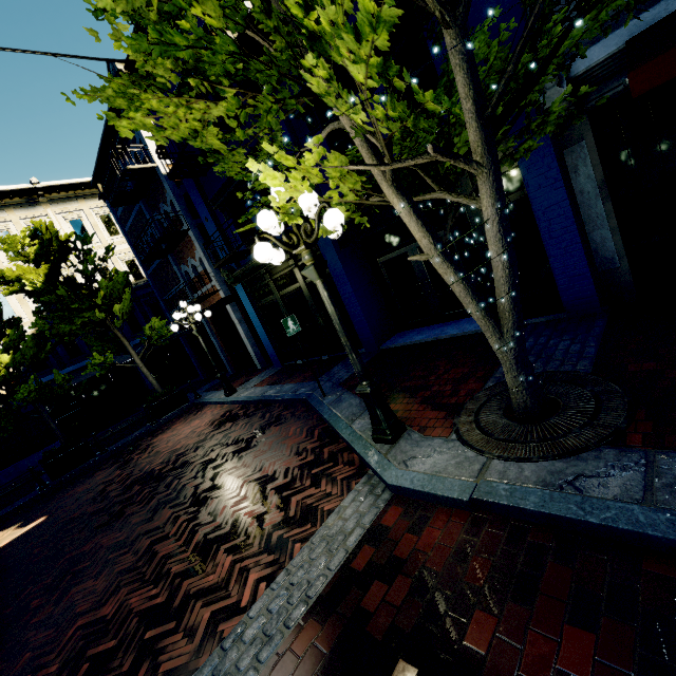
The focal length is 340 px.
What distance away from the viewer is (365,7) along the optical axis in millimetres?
1675

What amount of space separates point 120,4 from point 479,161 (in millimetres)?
3212

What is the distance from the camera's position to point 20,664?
389cm

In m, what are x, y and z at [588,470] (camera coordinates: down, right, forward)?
(1.14, 2.16, 2.91)

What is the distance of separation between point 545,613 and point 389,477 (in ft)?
6.25

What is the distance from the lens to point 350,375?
8.39m

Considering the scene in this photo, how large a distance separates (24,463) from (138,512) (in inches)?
580

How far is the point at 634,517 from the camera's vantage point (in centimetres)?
238

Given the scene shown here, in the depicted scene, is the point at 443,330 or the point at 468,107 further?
the point at 443,330

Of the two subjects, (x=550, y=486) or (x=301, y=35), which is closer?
(x=301, y=35)

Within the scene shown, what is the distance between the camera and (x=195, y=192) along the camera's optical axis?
11.9m

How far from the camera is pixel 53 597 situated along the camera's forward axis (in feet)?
16.2

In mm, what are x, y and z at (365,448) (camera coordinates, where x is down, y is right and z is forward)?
(1561, 396, 4781)

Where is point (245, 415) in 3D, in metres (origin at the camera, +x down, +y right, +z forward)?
(2.18, -2.59, 9.48)

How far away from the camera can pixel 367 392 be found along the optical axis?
14.9 feet

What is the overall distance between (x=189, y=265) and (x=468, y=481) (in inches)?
599

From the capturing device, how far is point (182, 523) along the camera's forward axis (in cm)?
535

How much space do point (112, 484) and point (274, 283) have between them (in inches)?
286

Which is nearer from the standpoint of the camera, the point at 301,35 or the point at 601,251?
the point at 301,35

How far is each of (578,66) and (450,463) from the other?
565cm

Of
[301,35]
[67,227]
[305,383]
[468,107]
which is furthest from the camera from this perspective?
[67,227]

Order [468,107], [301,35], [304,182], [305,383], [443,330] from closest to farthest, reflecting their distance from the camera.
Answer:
[301,35] < [468,107] < [304,182] < [443,330] < [305,383]

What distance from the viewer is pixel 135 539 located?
5512mm
